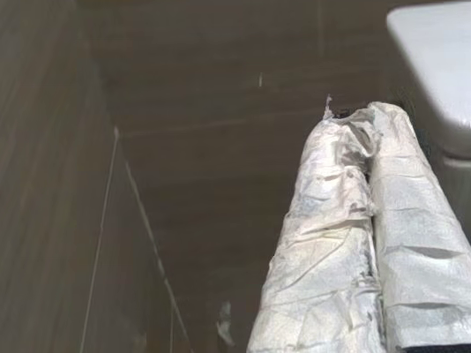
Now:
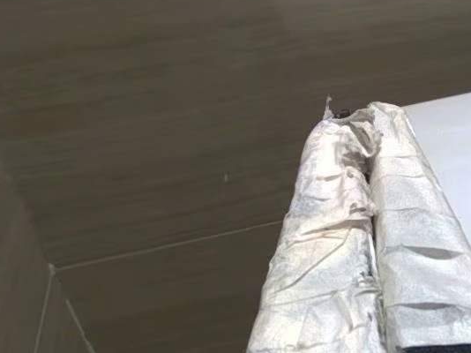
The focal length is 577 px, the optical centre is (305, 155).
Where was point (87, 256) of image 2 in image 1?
[148, 124]
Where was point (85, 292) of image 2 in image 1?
[143, 158]
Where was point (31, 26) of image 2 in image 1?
out of view
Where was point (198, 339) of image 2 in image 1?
[236, 212]
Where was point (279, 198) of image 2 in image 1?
[321, 87]
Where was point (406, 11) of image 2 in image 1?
out of view
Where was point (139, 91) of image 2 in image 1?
out of view
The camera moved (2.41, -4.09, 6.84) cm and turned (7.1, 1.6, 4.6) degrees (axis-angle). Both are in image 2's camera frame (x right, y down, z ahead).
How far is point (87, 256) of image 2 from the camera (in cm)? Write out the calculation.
In image 1: (148, 124)
Lens distortion: small
With the camera's turn undone = (148, 124) rotated by (-7.1, -1.6, -4.6) degrees = (131, 209)
Shift in y = 209 - 256 = -47 px
Pixels from centre = 209 - 155 = 54 px
Depth = (focal length * move down - pixels from centre * move ahead) / shift = (577 * (-4.09) - 54 * 6.84) / (-47) = (-2359.93 - 369.36) / (-47) = -2729.29 / (-47) = 58.1 cm
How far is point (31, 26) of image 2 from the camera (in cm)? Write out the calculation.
In image 1: out of view, so can't triangulate
Depth ~ 44.6 cm
